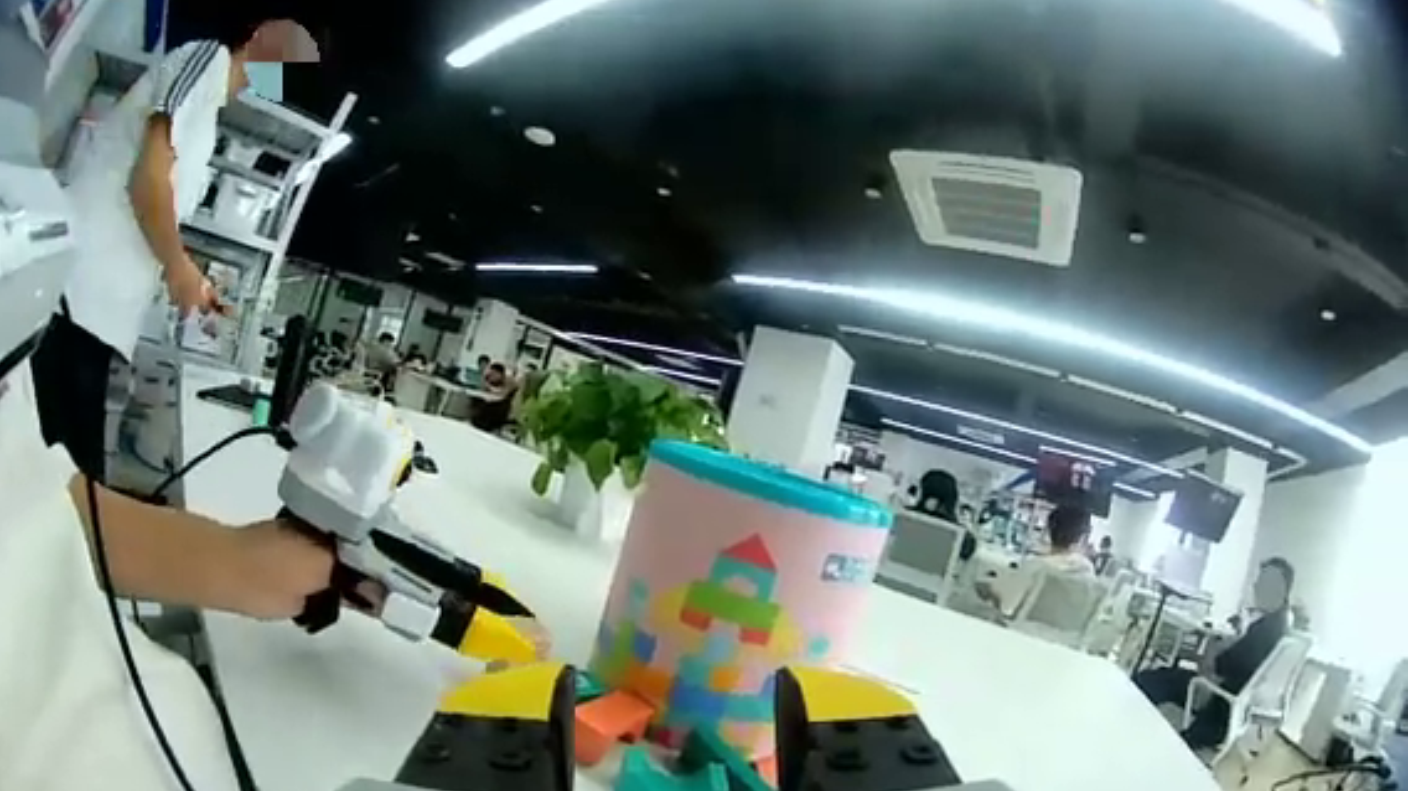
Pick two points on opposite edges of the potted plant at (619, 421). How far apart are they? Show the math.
Physical span ≈ 31.6 cm
Opposite edges: (530, 484), (672, 385)
Span in the image = √((672 - 530)² + (484 - 385)²) = 173 px
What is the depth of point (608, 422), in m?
0.792
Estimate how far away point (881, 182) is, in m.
2.601
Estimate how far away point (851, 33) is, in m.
1.615
